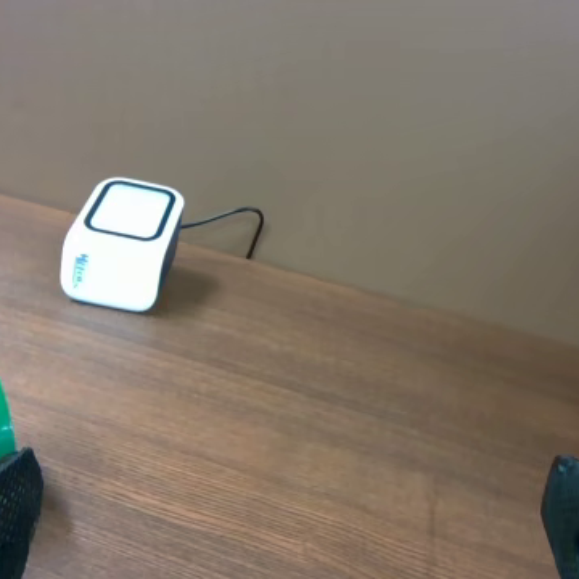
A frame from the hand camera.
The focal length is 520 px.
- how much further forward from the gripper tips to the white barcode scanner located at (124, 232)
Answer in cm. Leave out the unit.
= 37.7
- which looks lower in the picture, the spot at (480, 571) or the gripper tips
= the spot at (480, 571)
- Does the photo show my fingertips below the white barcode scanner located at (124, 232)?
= yes
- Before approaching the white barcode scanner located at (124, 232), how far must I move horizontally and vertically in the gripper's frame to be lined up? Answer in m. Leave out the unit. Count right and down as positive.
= (-0.155, 0.079)
